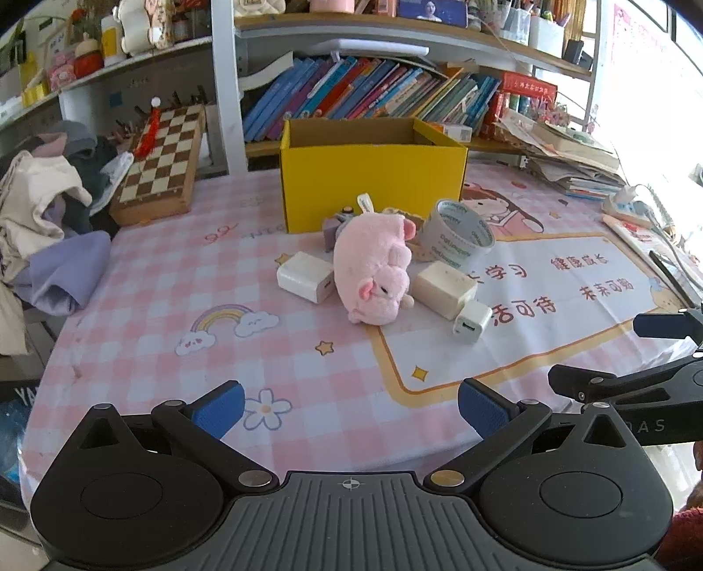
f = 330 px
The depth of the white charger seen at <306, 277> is 315 millimetres.
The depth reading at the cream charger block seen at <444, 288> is 301 millimetres.
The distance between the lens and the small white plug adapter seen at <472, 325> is 277 millimetres.
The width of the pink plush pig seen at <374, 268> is 65 millimetres.
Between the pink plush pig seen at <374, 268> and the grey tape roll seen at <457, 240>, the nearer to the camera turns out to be the pink plush pig.
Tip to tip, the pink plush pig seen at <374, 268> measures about 104 millimetres.
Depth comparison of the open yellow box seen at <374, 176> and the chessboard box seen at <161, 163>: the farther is the chessboard box.
